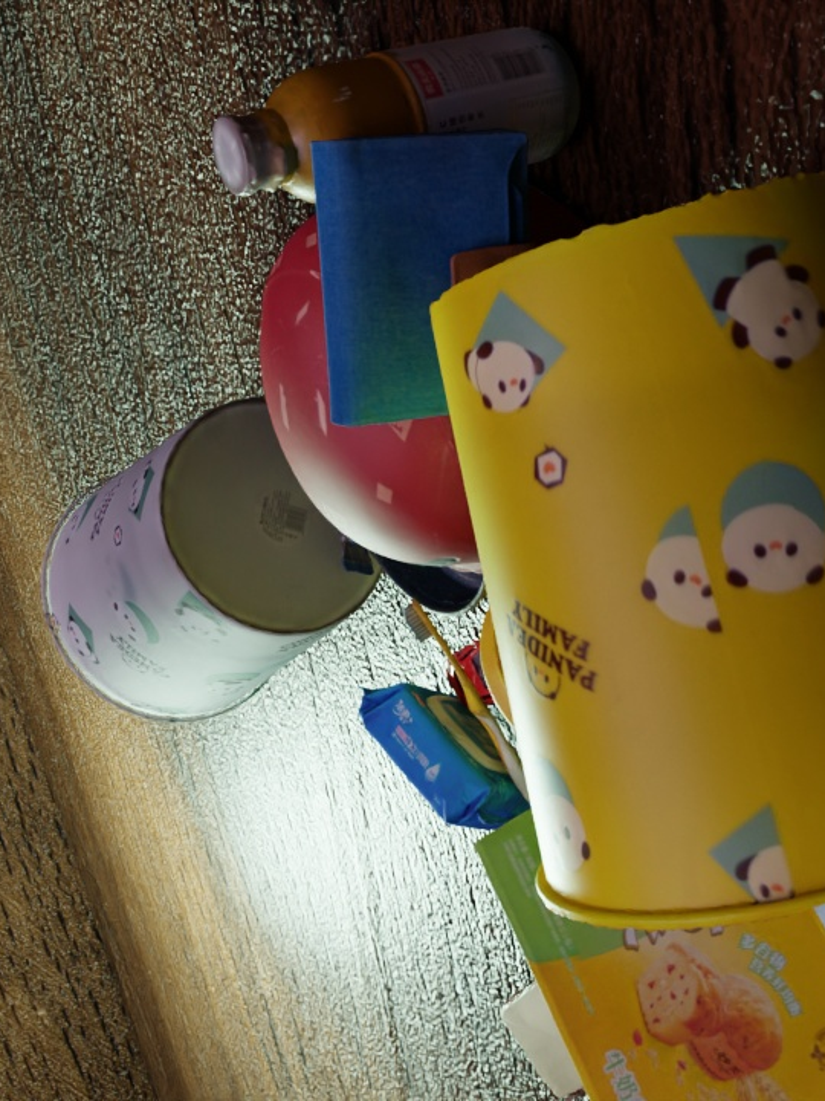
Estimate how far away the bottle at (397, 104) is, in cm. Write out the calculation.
Endpoints: (211, 151), (580, 88)
Physical size ≈ 18.4 cm
Apparent size = sqrt((580 - 211)^2 + (151 - 88)^2) = 374 px
Focal length ≈ 1400 px
Depth = focal length * physical size / apparent size = 1400 * 18.4 / 374 = 68.9 cm
